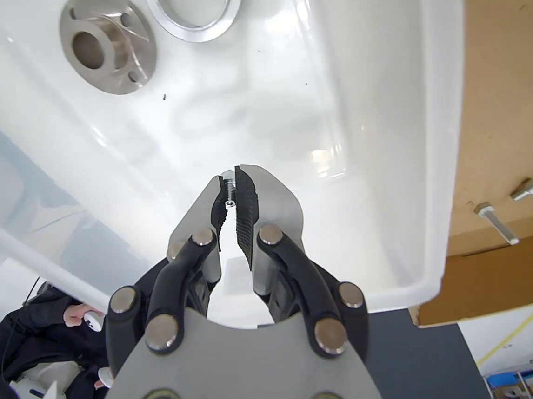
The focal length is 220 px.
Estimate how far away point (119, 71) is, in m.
0.126
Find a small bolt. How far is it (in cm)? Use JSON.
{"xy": [229, 190], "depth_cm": 12.5}
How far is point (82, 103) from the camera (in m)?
0.160
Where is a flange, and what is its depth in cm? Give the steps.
Location: (106, 41)
Opposite edges: (75, 70), (140, 12)
Apparent span = sqrt((140 - 75)^2 + (70 - 12)^2) = 87 px
Physical span: about 4.8 cm
Distance = focal length * physical span / apparent span = 220 * 4.8 / 87 = 12.1 cm
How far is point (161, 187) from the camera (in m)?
0.207
